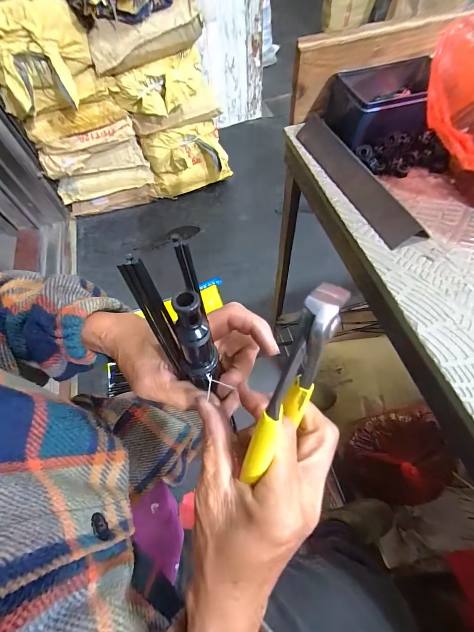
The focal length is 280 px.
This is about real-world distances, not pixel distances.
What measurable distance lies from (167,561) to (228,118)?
7.667ft

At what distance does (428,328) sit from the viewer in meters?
0.272

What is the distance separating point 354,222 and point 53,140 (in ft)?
4.820

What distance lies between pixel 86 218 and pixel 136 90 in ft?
2.283

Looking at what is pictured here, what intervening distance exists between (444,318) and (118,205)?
1.669m

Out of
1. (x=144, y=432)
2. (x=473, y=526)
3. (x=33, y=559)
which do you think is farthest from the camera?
(x=473, y=526)

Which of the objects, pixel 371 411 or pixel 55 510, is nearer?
pixel 55 510

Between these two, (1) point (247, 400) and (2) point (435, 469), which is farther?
(2) point (435, 469)

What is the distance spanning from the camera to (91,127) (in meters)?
1.263

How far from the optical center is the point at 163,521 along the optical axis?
0.333m

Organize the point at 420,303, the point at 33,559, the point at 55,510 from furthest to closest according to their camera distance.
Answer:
the point at 420,303
the point at 55,510
the point at 33,559

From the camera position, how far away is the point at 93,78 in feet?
3.691

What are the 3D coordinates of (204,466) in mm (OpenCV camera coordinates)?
(-19, 87, 162)

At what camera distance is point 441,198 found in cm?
35.4

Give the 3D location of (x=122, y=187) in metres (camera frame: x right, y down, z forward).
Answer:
(-0.607, -0.682, 1.486)

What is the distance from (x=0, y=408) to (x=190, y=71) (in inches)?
62.47

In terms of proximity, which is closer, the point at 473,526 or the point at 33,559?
the point at 33,559

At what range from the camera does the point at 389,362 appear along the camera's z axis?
1.039 m

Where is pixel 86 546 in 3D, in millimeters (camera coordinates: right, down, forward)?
(-97, 148, 181)

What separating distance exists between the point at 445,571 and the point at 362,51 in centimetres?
117.8

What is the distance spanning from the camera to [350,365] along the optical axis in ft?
3.092

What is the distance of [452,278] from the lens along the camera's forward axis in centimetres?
29.9

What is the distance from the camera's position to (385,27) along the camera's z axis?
0.366 metres
